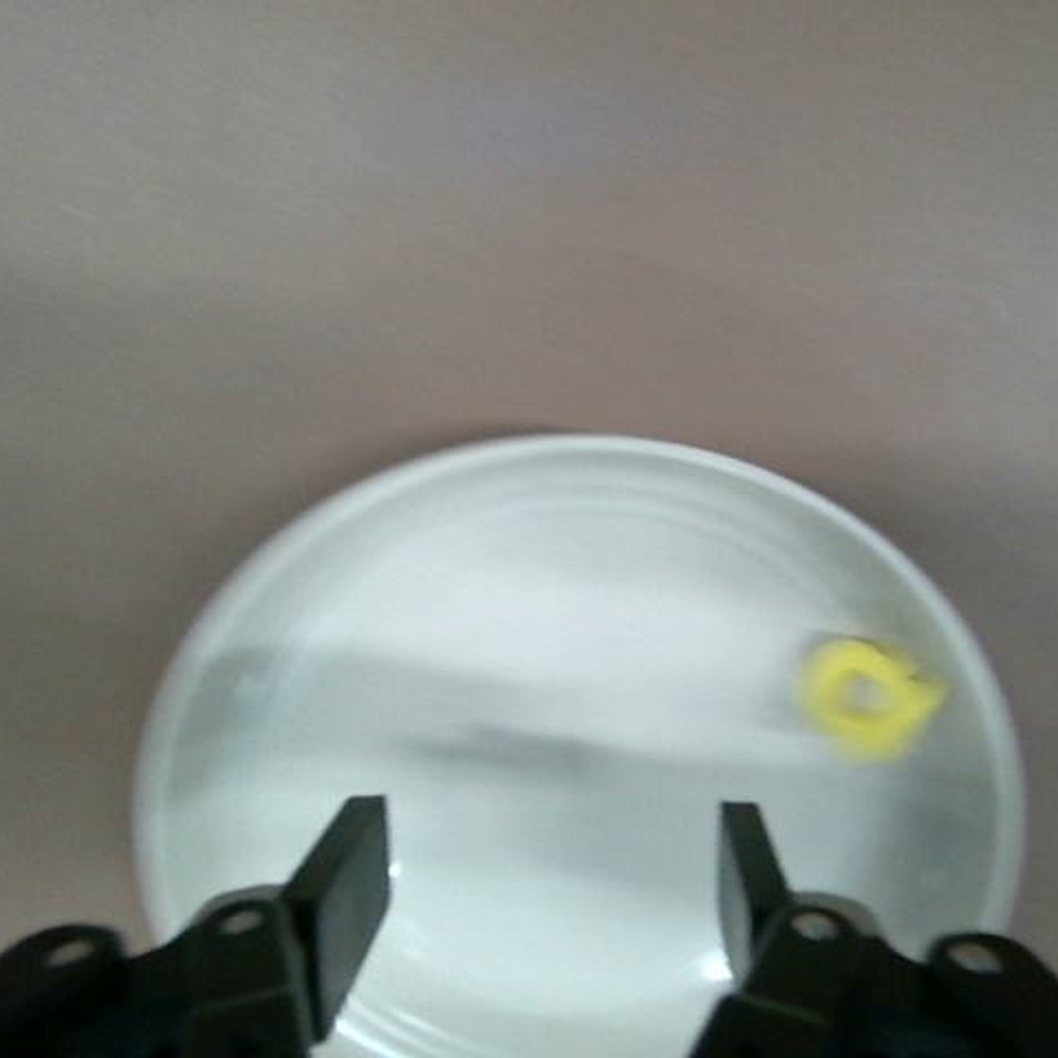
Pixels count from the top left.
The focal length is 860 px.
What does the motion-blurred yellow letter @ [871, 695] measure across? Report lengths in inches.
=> 1.3
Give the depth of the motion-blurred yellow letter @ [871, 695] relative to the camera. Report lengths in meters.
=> 0.202
